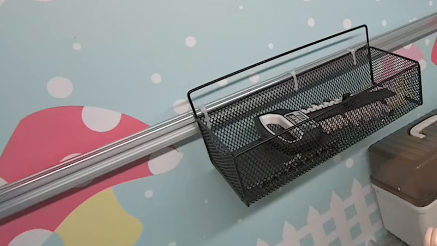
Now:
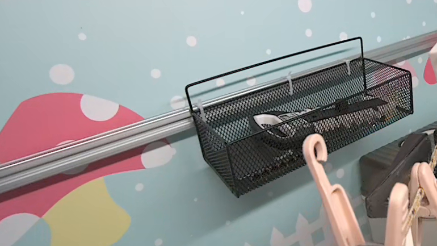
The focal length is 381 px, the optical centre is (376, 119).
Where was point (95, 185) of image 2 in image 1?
[104, 196]
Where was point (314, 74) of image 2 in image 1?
[319, 67]
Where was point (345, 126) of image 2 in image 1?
[354, 124]
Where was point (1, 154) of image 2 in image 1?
[7, 174]
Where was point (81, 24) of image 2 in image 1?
[75, 34]
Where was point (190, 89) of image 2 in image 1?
[193, 93]
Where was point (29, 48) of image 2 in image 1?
[24, 63]
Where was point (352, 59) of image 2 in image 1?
[357, 48]
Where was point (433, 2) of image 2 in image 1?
out of view
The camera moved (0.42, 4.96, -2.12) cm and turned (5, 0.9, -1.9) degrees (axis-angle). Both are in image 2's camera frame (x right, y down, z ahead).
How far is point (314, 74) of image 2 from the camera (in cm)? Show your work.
Same point in image 1: (319, 67)
Lens distortion: small
Without the rotation = (319, 67) rotated by (-5, -0.9, 1.9) degrees = (315, 99)
Disparity in y = 99 - 74 = 25 px
Pixels from centre = 99 - 119 = -20 px
Depth = (focal length · move down - pixels from centre · move ahead) / disparity = (381 · 4.96 - (-20) · (-2.12)) / 25 = (1889.76 - 42.4) / 25 = 1847.36 / 25 = 73.9 cm
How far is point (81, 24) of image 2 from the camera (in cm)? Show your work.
Same point in image 1: (75, 34)
Lens distortion: small, but non-square pixels can throw off triangulation
Estimated depth ≈ 54.5 cm
